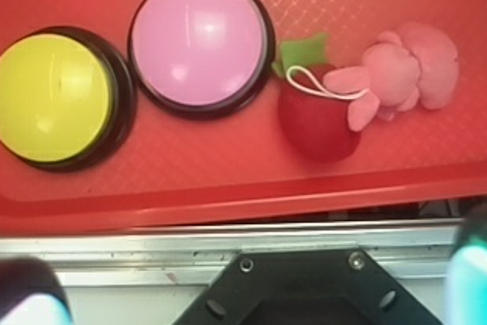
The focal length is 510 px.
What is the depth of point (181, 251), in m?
0.29
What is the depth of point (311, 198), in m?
0.29
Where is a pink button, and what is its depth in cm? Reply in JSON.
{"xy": [198, 41], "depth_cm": 27.6}
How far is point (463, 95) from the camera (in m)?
0.31
